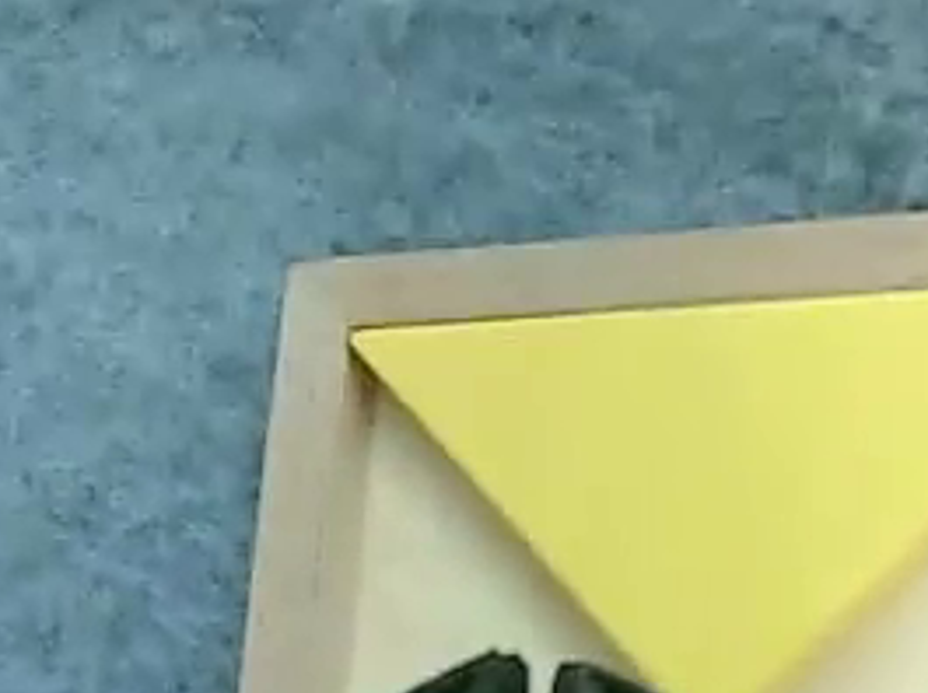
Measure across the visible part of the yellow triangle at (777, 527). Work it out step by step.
Real size ~ 4.1 cm
Endpoints: (762, 303), (787, 677)
Size in the image = sqrt((787 - 762)**2 + (677 - 303)**2) = 375 px
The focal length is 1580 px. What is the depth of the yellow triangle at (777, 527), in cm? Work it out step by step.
Depth = focal length * real size / size in the image = 1580 * 4.1 / 375 = 17.3 cm
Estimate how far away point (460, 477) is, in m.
0.19
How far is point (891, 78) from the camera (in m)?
0.19
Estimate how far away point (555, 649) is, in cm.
18.2
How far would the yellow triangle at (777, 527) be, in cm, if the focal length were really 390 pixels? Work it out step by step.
Depth = focal length * real size / size in the image = 390 * 4.1 / 375 = 4.3 cm
